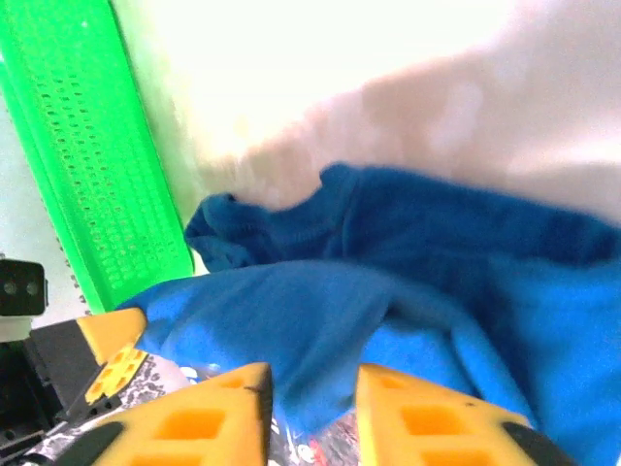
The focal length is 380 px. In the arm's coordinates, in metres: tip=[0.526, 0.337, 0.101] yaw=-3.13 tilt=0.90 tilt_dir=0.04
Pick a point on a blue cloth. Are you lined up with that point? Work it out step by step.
Blue cloth: at (483, 293)
Spot straight below the gripper: (472, 279)
Offset right in the image ≈ 0.005 m
Offset up in the image ≈ -0.003 m
Image right, in the arm's axes = (cos(yaw), sin(yaw)) = (cos(-3.13), sin(-3.13)) = (-1.000, -0.012)
Image up, in the arm's axes = (-sin(yaw), cos(yaw)) = (0.012, -1.000)
Move = offset right * image right + offset up * image up = 0.005 * (-1.000, -0.012) + (-0.003) * (0.012, -1.000) = (-0.005, 0.003) m
Goal = tip + move = (0.526, 0.337) + (-0.005, 0.003) = (0.521, 0.340) m
Length of the move = sqrt((-0.005)^2 + 0.003^2) = 0.006 m
Lined up (within 0.02 m)? 0.006 < 0.02, so yes
